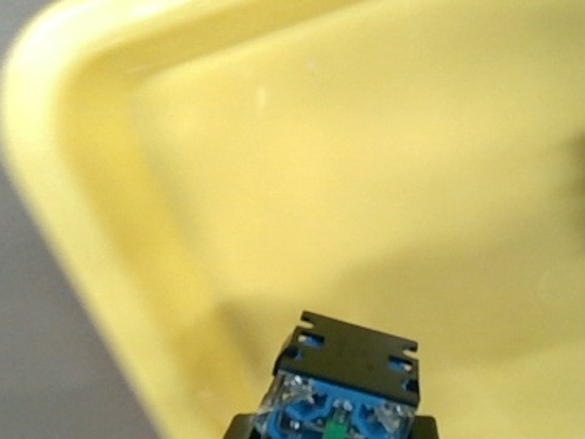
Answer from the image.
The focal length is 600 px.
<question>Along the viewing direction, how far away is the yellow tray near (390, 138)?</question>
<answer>From the viewpoint of this photo, the yellow tray near (390, 138) is 184 mm away.</answer>
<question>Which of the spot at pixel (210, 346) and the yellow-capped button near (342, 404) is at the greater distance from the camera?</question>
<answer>In this photo, of the spot at pixel (210, 346) and the yellow-capped button near (342, 404), the more distant one is the spot at pixel (210, 346).</answer>
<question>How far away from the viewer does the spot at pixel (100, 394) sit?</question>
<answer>The estimated depth of the spot at pixel (100, 394) from the camera is 223 mm.</answer>
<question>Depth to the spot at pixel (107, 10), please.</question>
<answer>The depth at the spot at pixel (107, 10) is 148 mm.</answer>
